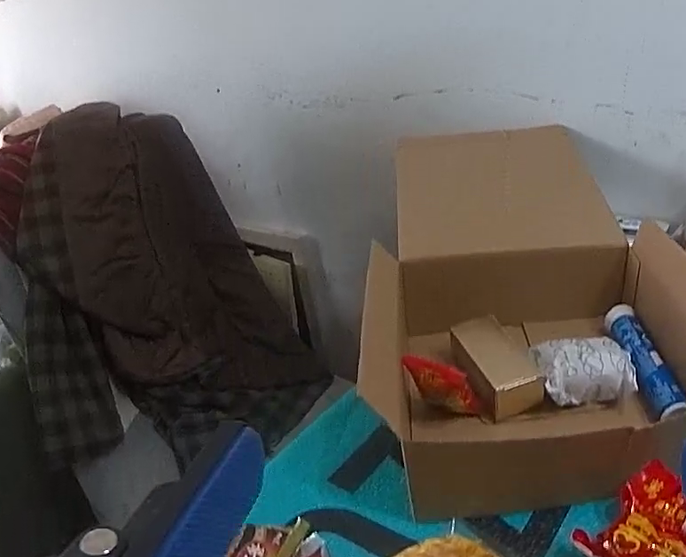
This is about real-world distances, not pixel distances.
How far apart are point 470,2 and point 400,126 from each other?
0.226 meters

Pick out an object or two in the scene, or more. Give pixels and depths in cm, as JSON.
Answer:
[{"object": "blue tube", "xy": [643, 360], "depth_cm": 41.2}, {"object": "red crinkled bag", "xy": [647, 537], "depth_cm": 26.7}, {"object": "open cardboard box", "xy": [514, 475], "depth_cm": 31.9}, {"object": "small gold carton", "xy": [496, 378], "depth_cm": 41.5}, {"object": "red packet", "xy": [439, 382], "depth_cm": 39.9}, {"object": "white wrapped snack", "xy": [580, 369], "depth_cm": 40.2}]

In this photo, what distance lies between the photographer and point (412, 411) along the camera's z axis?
0.452m

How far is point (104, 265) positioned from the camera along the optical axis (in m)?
0.757

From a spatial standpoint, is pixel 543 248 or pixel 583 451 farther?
pixel 543 248

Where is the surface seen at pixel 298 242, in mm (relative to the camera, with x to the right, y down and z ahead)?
(-89, -69, 1064)

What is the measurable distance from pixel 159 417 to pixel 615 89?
82.6 cm

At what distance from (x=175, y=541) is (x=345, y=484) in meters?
0.339

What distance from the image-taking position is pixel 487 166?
0.614m

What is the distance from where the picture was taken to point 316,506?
38.2 centimetres

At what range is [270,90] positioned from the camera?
0.949m

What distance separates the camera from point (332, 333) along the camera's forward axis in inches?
44.91

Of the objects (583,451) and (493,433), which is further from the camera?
(493,433)

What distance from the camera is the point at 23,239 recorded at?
68.1 centimetres

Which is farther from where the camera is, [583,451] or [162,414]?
[162,414]

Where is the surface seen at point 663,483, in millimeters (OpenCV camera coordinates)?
(203, 138, 293)

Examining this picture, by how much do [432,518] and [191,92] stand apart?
1.000 meters

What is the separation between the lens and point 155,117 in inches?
35.82
